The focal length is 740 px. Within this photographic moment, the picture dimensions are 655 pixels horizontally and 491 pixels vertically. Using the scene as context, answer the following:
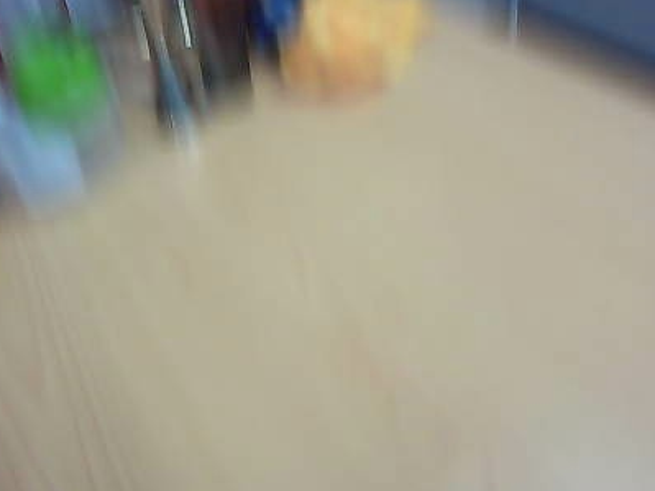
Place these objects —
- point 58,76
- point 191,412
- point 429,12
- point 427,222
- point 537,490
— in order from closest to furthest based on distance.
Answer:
point 537,490 < point 191,412 < point 427,222 < point 58,76 < point 429,12

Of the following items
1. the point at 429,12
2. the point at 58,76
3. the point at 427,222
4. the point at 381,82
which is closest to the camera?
the point at 427,222

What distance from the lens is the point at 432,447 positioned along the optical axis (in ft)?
1.35

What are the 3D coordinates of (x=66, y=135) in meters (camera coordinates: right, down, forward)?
(-0.220, -0.093, 0.623)

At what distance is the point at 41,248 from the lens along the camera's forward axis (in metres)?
0.58

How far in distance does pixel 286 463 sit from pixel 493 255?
20.9cm

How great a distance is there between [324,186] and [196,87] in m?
0.20

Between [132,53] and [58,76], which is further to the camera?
[132,53]

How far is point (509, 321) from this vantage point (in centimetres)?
47.3

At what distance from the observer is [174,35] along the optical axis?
2.287ft

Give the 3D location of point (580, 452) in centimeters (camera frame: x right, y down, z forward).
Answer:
(13.3, 10.9, 40.1)

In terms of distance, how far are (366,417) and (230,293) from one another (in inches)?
5.61

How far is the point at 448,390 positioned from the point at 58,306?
0.913 ft

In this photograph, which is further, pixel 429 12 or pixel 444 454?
pixel 429 12

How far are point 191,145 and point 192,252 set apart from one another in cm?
15.5

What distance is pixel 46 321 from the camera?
1.684ft

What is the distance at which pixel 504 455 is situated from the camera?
0.40m

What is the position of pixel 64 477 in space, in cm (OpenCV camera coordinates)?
(-14.7, 13.0, 41.6)

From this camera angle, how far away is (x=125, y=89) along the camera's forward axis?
77.2 centimetres

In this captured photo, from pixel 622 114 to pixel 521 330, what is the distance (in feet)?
0.89

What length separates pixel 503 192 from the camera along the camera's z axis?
1.876 ft

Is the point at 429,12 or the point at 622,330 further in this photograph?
the point at 429,12

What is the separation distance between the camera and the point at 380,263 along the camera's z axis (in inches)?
20.64
